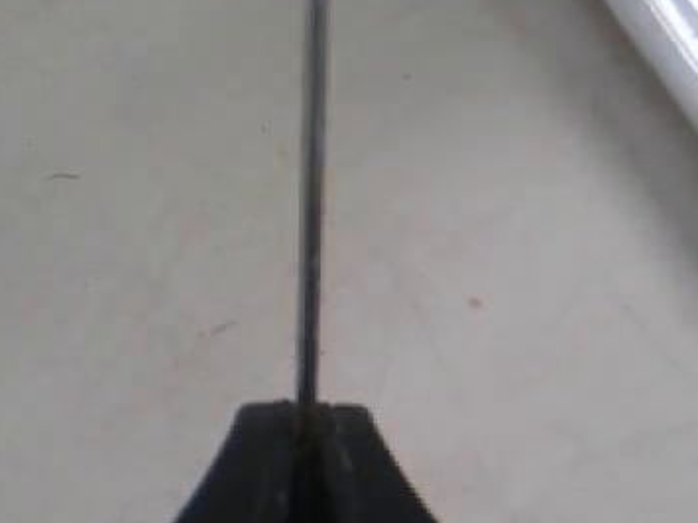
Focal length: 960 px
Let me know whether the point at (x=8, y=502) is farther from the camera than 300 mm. no
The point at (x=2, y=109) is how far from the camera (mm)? about 195 mm
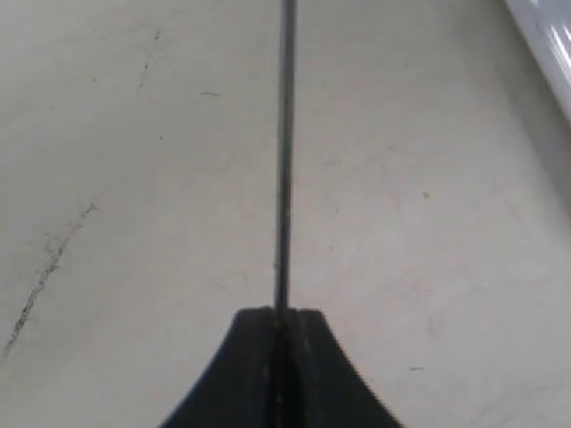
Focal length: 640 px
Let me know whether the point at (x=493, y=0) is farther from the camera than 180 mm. yes
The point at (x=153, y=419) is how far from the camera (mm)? about 242 mm
